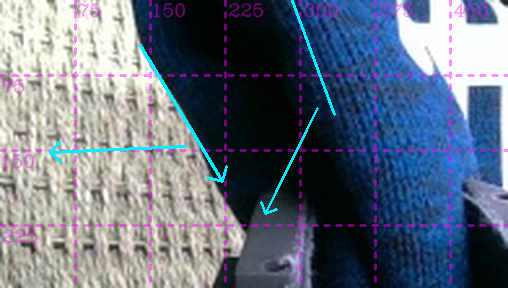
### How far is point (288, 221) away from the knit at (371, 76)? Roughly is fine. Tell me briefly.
3 centimeters

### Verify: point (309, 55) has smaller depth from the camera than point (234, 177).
yes

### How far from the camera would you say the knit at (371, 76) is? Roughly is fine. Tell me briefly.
Looks like 9 centimeters.

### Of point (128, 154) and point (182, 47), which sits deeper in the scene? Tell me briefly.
That would be point (128, 154).

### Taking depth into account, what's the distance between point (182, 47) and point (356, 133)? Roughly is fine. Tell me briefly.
I get 4 centimeters.

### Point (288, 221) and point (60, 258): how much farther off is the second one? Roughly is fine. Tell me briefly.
About 13 centimeters further away.

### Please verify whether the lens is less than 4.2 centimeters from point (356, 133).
no

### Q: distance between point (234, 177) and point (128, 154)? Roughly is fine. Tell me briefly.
Around 16 centimeters, point to point.

